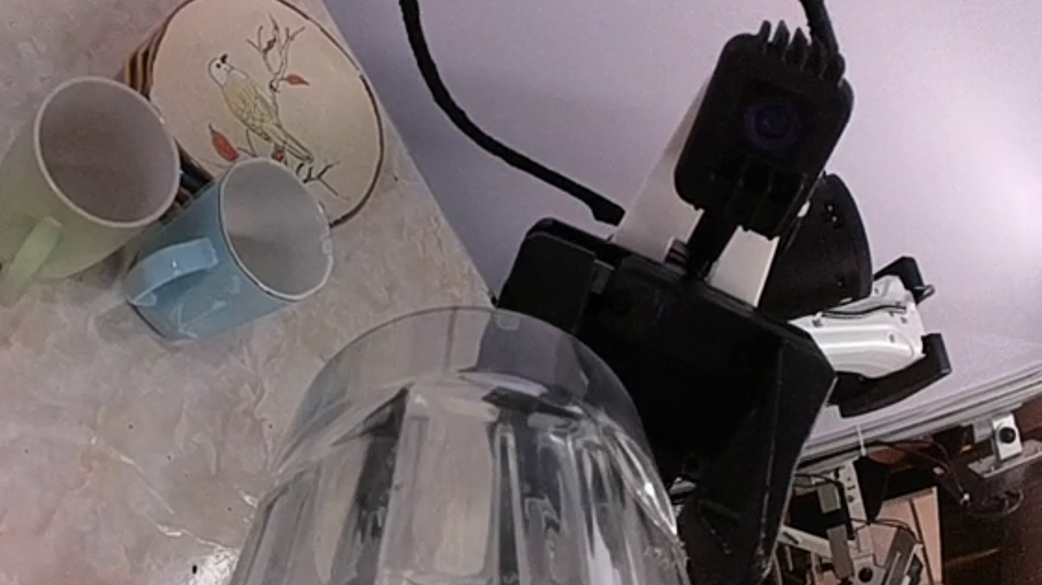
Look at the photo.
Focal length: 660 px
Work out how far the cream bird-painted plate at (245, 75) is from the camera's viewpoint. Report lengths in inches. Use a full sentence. From where the picture was taken, the cream bird-painted plate at (245, 75) is about 17 inches away.
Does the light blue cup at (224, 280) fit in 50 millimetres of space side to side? No.
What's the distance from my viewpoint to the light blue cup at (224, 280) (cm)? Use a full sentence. The light blue cup at (224, 280) is at a depth of 32 centimetres.
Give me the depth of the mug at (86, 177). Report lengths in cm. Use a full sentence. The camera sees the mug at (86, 177) at a depth of 31 centimetres.
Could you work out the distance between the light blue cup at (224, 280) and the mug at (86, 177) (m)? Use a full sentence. The actual distance between the light blue cup at (224, 280) and the mug at (86, 177) is close to 0.10 metres.
